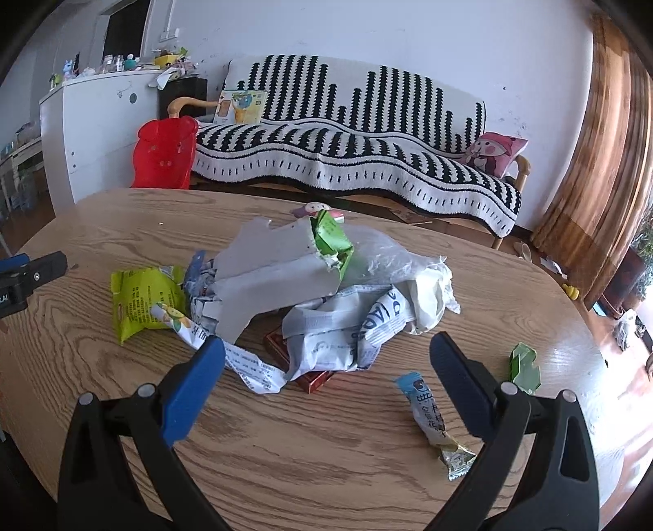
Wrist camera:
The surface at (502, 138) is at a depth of 89.6 centimeters.
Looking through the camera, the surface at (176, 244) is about 30.1 centimeters away.
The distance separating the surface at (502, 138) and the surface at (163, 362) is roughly 143.9 centimeters.
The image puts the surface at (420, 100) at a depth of 112.9 centimeters.
